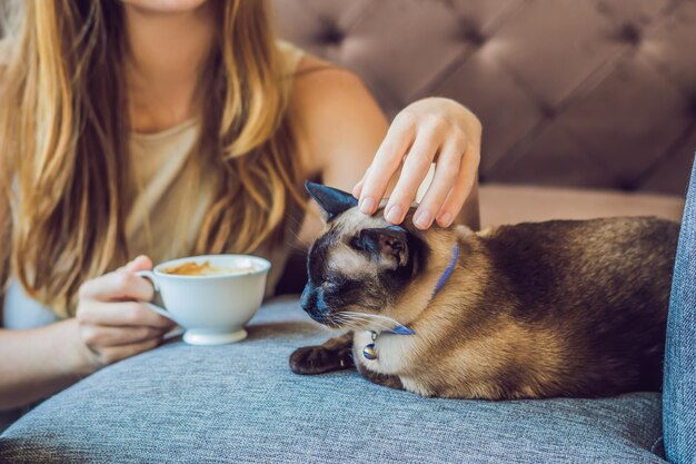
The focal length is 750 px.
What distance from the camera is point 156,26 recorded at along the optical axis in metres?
1.22

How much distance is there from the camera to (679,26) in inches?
54.7

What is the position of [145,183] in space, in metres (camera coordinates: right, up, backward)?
(-0.34, 0.08, -1.24)

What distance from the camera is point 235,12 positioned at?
1170mm

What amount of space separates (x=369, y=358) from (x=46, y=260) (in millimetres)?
612

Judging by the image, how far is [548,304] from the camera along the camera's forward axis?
739 mm

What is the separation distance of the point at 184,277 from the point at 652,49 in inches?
40.0

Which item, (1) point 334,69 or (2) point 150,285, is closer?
(2) point 150,285

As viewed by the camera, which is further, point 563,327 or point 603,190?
point 603,190

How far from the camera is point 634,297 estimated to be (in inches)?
30.2

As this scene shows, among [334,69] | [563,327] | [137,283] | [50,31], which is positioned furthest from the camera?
[334,69]

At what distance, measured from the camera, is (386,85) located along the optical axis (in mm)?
1527

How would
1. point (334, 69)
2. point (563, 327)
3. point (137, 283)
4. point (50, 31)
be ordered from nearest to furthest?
1. point (563, 327)
2. point (137, 283)
3. point (50, 31)
4. point (334, 69)

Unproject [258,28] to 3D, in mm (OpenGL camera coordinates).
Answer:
(-147, 335, -1236)

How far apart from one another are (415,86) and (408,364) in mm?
891

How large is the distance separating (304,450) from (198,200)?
0.64 meters

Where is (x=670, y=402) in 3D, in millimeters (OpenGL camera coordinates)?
(294, -155, -683)

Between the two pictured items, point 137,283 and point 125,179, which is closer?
point 137,283

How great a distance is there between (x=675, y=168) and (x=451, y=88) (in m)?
0.45

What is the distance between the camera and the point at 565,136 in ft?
4.81

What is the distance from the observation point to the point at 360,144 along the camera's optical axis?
120 cm

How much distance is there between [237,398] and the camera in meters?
0.77

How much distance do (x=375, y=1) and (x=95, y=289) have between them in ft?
2.79
